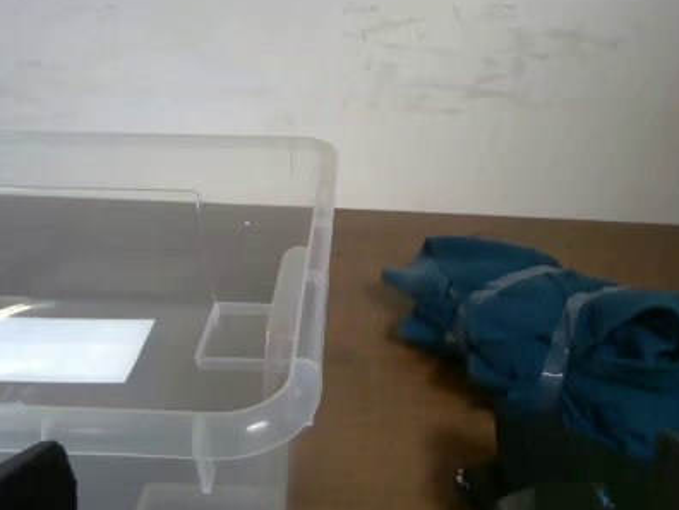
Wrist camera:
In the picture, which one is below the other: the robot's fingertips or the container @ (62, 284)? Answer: The robot's fingertips.
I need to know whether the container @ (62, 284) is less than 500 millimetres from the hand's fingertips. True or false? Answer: True.
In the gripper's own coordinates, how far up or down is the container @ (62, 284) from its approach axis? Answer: Down 122 millimetres.
